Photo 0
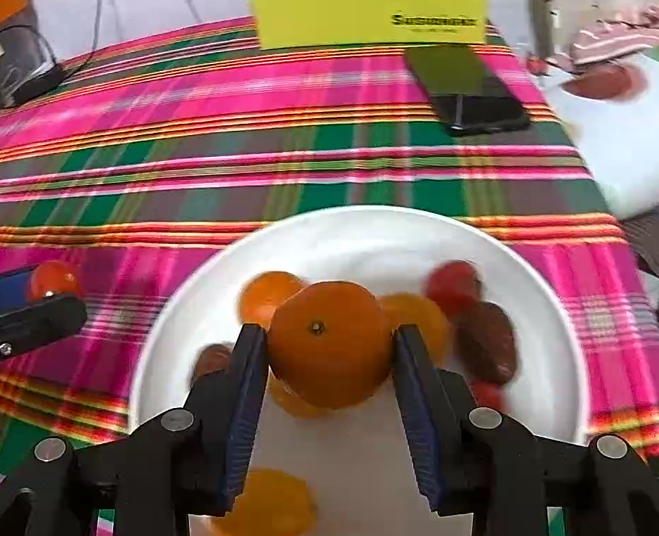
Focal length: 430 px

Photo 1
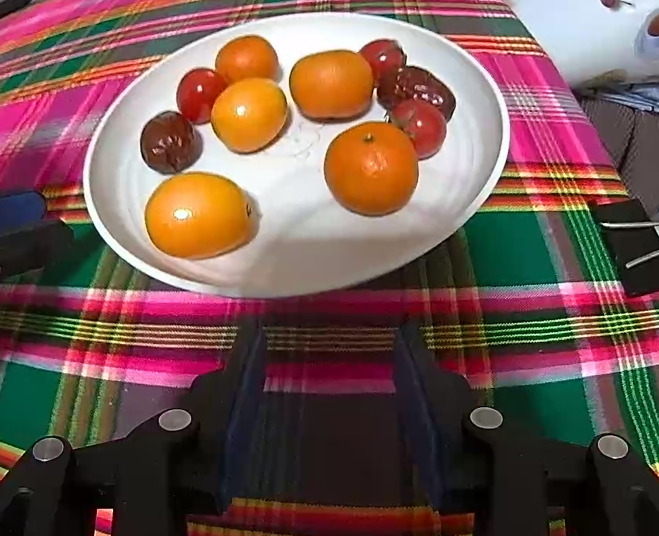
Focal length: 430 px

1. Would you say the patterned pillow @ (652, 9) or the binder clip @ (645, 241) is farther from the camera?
The patterned pillow
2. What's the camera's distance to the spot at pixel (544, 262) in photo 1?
0.155 metres
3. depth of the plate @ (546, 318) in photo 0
0.175 metres
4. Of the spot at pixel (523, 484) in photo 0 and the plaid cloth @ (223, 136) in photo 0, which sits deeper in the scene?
The plaid cloth @ (223, 136) in photo 0
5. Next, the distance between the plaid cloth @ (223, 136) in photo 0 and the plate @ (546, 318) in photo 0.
0.289 metres
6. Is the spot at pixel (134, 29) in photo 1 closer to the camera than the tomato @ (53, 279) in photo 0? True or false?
False
